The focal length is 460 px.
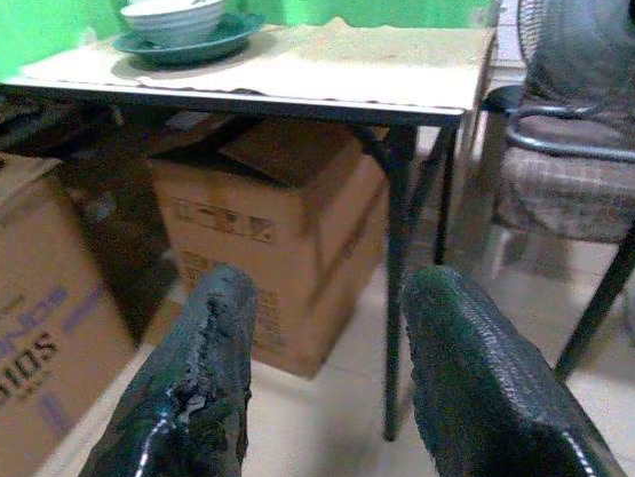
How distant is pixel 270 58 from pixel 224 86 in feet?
0.38

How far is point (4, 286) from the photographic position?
0.78m

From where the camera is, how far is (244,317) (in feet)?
0.29

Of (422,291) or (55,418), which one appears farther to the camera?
(55,418)

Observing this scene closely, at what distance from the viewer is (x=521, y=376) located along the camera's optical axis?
64 millimetres

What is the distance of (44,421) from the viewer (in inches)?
35.70

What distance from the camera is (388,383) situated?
0.81m

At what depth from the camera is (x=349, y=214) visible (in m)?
0.95

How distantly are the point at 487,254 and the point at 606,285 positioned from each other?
42.6 centimetres

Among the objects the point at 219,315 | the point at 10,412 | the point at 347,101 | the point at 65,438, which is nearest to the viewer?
the point at 219,315

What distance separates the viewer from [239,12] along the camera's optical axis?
832mm

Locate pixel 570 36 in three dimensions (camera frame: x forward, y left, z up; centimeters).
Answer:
(89.6, -47.2, 37.9)

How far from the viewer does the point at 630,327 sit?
1.06 metres

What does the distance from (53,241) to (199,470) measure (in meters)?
0.93

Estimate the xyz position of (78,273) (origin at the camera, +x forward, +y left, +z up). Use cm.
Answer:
(92.1, 48.5, -7.2)

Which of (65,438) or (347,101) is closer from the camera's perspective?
(347,101)

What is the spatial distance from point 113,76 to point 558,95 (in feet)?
2.97

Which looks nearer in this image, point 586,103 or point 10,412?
point 10,412

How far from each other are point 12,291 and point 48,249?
9.7 cm

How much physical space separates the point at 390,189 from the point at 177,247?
0.56 meters

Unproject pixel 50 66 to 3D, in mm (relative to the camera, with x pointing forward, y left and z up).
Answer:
(727, 425, 273)

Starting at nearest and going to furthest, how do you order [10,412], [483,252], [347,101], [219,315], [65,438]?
[219,315], [347,101], [10,412], [65,438], [483,252]

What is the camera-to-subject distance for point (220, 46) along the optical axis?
63.8cm
